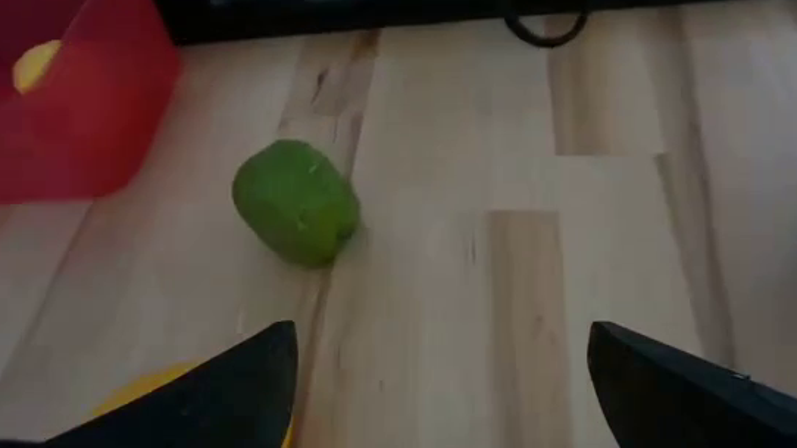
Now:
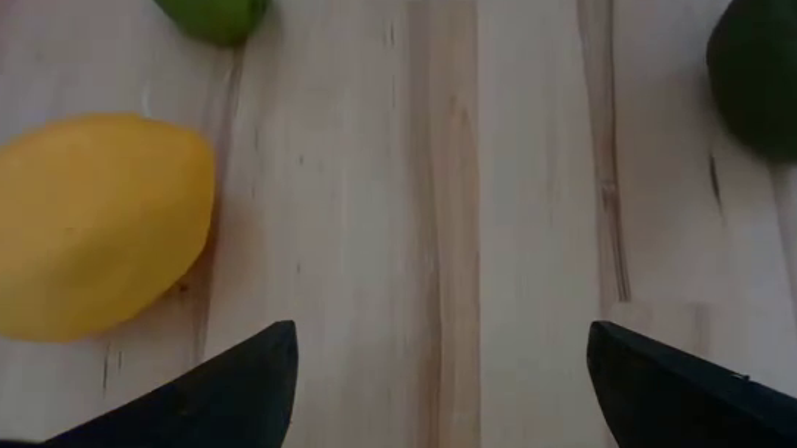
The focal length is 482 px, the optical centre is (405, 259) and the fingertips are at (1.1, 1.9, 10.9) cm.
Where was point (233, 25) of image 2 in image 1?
[321, 250]
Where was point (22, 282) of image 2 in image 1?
out of view
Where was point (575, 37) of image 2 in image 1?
[671, 244]
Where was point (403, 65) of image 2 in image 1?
[485, 281]
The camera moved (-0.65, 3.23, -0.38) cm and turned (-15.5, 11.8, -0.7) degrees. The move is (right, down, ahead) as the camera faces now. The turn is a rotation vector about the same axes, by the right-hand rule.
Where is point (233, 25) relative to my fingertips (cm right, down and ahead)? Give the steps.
Match in image 1: (321, 250)
Lens distortion: small
With the camera's turn undone = (321, 250) rotated by (15.5, -11.8, 0.7) degrees = (207, 108)
Disparity in y = 108 - 25 = 83 px
Pixels from centre = 108 - 259 = -151 px
Depth = (focal length × move down - pixels from centre × move ahead) / disparity = (482 × 3.23 - (-151) × (-0.38)) / 83 = (1556.86 - 57.38) / 83 = 1499.48 / 83 = 18.1 cm
Right of the camera = (x - centre x) × depth / focal length = (233 - 405) × 18.1 / 482 = -6.5 cm
Down from the camera = (y - centre y) × depth / focal length = (25 - 259) × 18.1 / 482 = -8.8 cm
Offset = (right, down, depth) - fingertips = (-6.5, -8.8, 18.1) - (1.1, 1.9, 10.9) = (-7.6, -10.7, 7.2) cm
If I closed now, would that point be between the fingertips? no
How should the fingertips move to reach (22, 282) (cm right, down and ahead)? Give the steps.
Match in image 1: out of view, so can't triangulate
Depth by eye ≈ 11.4 cm
Right of the camera ≈ -9.2 cm
Down from the camera ≈ 0.6 cm
Offset = (right, down, depth) - fingertips = (-9.2, 0.6, 11.4) - (1.1, 1.9, 10.9) = (-10.3, -1.3, 0.5) cm
If I closed now, would that point be between the fingertips? no
